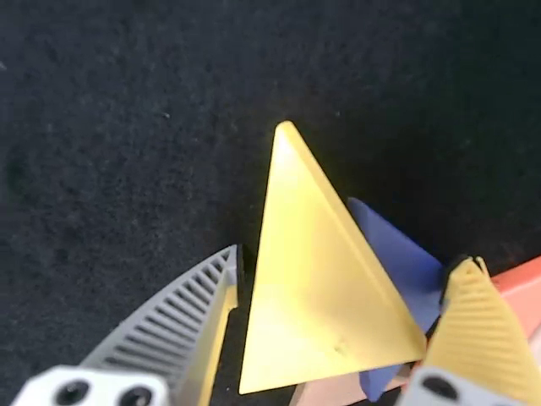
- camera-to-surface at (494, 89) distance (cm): 9
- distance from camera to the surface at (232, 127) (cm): 9
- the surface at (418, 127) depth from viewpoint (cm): 9
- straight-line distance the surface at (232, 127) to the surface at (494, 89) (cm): 6
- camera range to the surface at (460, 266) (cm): 11
